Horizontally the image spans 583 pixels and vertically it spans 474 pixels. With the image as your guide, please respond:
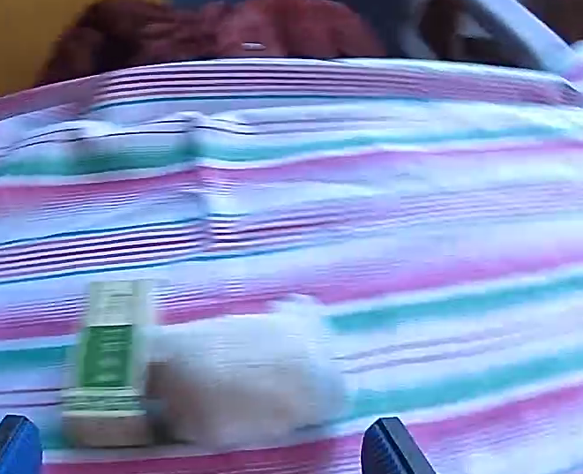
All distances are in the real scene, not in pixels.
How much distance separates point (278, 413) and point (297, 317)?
4.0 centimetres

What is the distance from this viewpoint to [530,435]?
0.22 metres

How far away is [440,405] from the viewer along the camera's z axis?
228 mm

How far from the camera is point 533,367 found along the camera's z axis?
241mm

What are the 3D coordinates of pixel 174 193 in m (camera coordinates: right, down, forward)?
(-0.069, -0.026, 0.317)

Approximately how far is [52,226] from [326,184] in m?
0.17

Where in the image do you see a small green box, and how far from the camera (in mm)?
(109, 361), 208 mm

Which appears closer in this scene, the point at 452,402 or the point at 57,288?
the point at 452,402

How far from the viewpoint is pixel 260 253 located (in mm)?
289

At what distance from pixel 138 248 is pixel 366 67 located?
0.764ft

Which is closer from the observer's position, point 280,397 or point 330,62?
point 280,397

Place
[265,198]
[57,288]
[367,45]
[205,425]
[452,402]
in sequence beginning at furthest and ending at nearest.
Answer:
1. [367,45]
2. [265,198]
3. [57,288]
4. [452,402]
5. [205,425]

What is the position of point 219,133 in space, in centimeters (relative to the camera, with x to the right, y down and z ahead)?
(-4.5, -6.7, 34.4)

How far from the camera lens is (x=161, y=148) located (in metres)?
0.33

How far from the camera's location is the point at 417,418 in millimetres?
223

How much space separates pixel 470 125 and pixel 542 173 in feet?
0.21

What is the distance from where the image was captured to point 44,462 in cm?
20.3

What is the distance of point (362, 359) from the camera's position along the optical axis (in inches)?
9.65
